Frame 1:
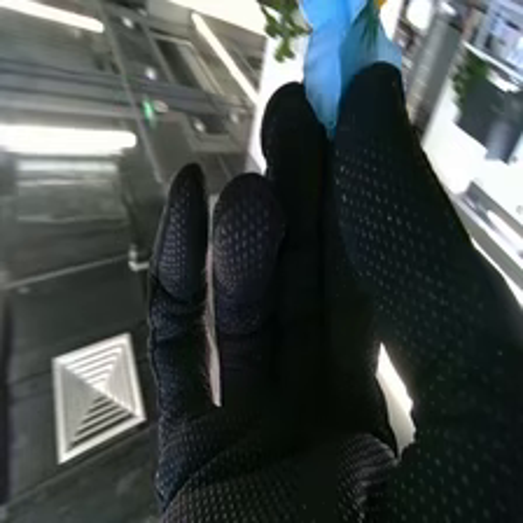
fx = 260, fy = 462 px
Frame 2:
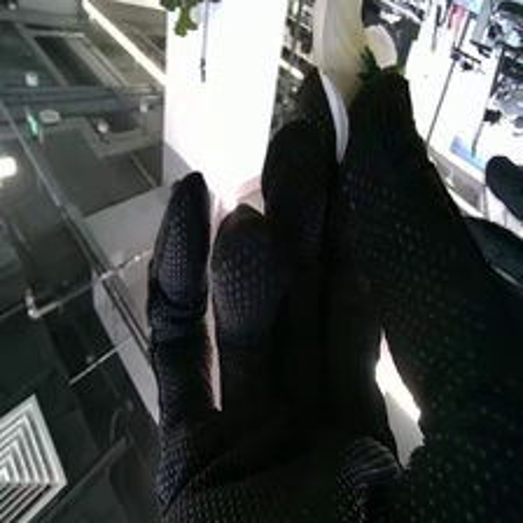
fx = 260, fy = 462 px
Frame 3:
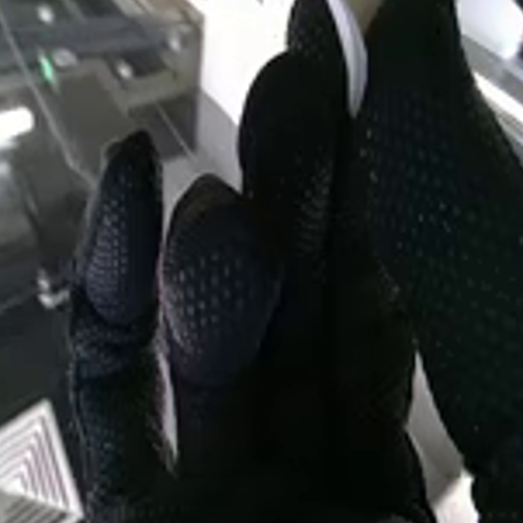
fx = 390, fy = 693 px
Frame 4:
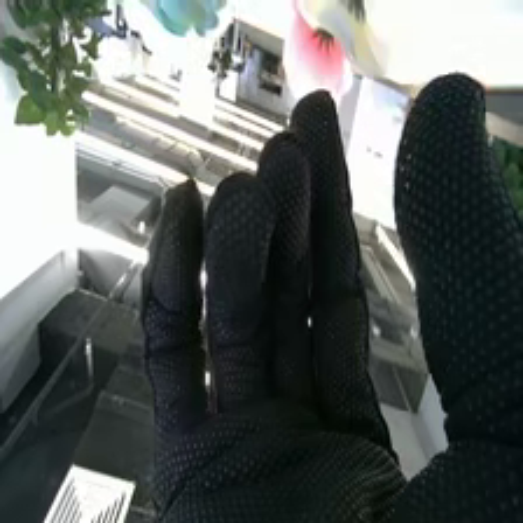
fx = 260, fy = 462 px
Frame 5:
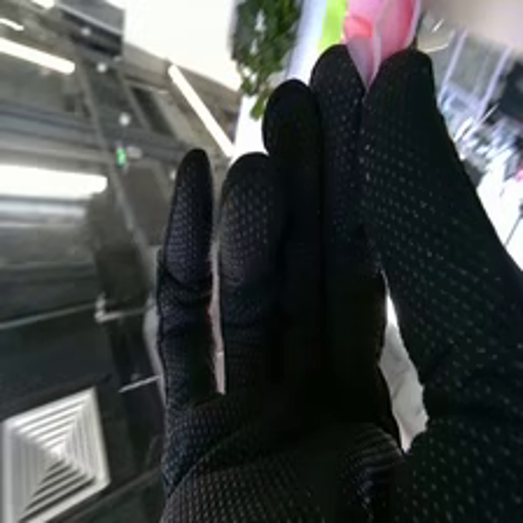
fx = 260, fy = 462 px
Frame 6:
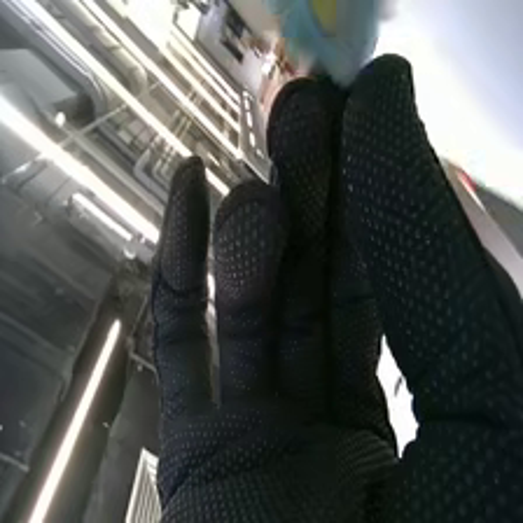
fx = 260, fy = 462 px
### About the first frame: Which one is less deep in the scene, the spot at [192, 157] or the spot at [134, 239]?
The spot at [134, 239]

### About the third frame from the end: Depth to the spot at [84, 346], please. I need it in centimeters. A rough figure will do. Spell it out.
Two hundred eighty-nine centimetres

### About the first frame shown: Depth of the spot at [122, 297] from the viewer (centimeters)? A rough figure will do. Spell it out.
Two hundred thirty-one centimetres

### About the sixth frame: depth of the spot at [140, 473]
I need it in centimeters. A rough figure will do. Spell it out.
Two hundred two centimetres

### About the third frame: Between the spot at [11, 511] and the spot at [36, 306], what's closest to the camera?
The spot at [11, 511]

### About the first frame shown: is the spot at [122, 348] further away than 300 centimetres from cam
No

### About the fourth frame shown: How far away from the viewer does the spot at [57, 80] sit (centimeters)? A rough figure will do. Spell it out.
Two hundred forty-five centimetres

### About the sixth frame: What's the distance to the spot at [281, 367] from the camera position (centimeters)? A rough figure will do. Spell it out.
Ten centimetres

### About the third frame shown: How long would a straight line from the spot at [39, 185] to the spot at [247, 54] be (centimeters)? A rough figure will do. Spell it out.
One hundred seventy-one centimetres

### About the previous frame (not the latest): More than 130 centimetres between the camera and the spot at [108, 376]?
Yes

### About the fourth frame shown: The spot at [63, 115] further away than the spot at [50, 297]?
No

